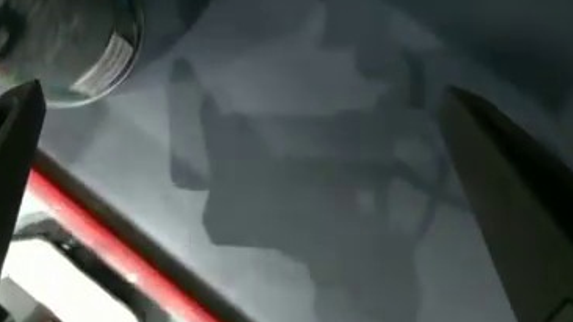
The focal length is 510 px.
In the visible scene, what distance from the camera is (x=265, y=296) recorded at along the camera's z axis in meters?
0.228

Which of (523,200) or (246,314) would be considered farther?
(246,314)

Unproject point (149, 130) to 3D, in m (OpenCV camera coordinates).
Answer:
(-0.063, -0.014, 0.227)

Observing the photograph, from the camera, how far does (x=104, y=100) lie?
22.7 centimetres

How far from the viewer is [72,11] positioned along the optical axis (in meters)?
0.151

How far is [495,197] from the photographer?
108mm

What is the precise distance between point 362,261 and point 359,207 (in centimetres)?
2.3

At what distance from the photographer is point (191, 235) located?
0.226m

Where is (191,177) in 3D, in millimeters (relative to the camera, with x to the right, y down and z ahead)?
(-43, 7, 228)

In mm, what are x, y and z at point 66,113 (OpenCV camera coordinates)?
(-102, -22, 225)

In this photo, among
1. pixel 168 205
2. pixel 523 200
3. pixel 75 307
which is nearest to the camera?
pixel 523 200

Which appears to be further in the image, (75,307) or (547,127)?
(75,307)

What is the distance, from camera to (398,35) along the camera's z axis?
236mm

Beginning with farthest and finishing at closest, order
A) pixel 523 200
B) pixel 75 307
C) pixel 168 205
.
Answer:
pixel 75 307, pixel 168 205, pixel 523 200

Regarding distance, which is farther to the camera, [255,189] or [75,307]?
[75,307]

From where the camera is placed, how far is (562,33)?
0.241 m

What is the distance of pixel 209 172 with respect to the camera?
22.8 centimetres

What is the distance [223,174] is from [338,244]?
0.058 m

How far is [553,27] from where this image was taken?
0.241 m

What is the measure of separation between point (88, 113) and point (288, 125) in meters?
0.092

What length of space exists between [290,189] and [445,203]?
0.066 metres

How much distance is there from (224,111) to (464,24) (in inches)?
4.49

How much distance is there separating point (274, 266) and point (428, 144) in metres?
0.085
